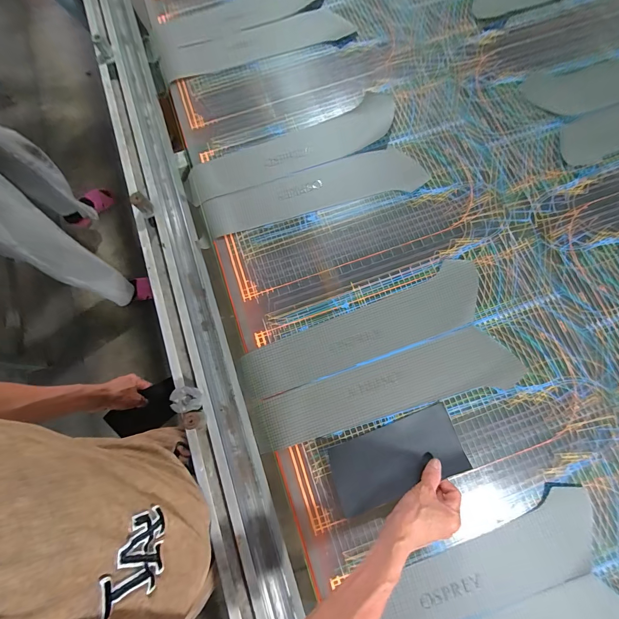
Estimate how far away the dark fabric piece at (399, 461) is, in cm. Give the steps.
Endpoints: (333, 488), (458, 437)
Real span ≈ 20.6 cm
Span in pixels = √((458 − 333)² + (488 − 437)²) = 135 px
Focal length ≈ 300 px
Depth = focal length × real span ÷ span in pixels = 300 × 20.6 ÷ 135 = 45.8 cm
